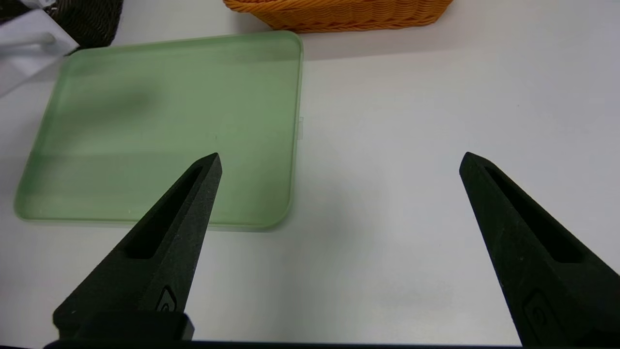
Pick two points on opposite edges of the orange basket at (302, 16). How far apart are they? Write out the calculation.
Physical span ≈ 22.6 cm
Opposite edges: (255, 16), (440, 16)
Span in pixels = 440 - 255 = 185 px
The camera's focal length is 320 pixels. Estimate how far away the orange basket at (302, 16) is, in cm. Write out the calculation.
Distance from the camera = focal length · physical span / span in pixels = 320 · 22.6 / 185 = 39.1 cm
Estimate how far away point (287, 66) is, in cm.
41.7
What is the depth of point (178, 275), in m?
0.082
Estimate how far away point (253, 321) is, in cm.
32.3
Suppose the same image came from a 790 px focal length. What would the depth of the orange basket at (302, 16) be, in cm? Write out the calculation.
Distance from the camera = focal length · physical span / span in pixels = 790 · 22.6 / 185 = 96.5 cm
